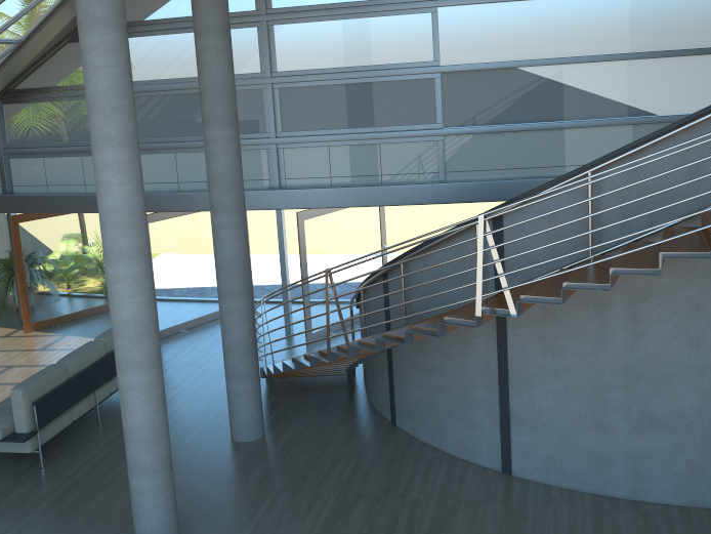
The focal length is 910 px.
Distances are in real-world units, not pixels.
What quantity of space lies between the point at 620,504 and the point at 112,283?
4.82m

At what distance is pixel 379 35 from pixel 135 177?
21.0 feet

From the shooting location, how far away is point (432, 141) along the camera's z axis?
1294 cm

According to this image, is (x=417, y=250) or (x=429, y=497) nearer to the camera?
(x=429, y=497)

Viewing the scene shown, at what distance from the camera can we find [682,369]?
25.7 feet

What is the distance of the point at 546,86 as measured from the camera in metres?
12.6

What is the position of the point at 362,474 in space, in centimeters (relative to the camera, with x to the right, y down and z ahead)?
(6, 204, 908)

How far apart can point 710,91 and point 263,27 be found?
6300 mm

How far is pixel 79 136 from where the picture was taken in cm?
1432

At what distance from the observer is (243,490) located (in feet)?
29.1

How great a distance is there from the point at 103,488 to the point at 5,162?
782 centimetres

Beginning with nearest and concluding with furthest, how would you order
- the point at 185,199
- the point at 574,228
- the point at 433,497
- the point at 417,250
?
1. the point at 574,228
2. the point at 433,497
3. the point at 417,250
4. the point at 185,199

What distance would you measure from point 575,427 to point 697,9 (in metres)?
6.81

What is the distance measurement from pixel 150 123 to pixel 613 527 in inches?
361

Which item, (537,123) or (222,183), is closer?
(222,183)

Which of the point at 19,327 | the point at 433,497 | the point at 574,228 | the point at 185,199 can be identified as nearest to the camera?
the point at 574,228

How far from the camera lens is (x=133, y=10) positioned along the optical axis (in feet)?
44.3

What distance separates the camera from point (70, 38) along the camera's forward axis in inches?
548

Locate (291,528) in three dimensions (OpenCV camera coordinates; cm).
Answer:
(-57, 230, 810)

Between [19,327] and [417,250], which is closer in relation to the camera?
[417,250]

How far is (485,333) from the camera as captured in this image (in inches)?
344

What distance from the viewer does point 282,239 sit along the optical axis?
13629 millimetres

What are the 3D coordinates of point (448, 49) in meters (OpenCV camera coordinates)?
(1.30, -3.04, 12.63)
